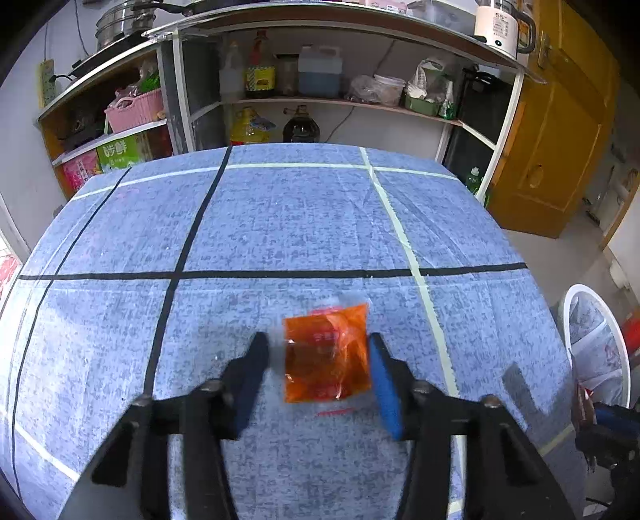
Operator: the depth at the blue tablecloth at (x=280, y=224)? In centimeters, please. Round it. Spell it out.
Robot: nineteen centimetres
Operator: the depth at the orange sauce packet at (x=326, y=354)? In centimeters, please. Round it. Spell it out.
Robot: eleven centimetres
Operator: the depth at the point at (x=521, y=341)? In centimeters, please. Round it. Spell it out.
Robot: thirteen centimetres
